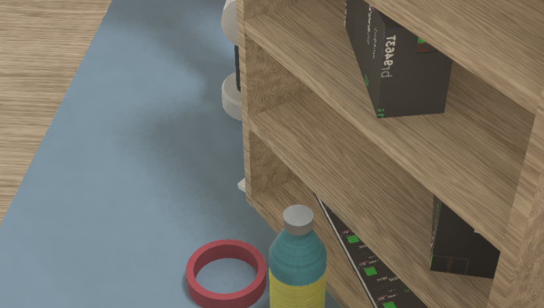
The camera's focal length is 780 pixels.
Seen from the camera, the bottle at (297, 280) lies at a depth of 0.780 m.
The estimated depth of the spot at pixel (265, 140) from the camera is 0.913 m.
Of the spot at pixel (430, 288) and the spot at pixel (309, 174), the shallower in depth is the spot at pixel (430, 288).
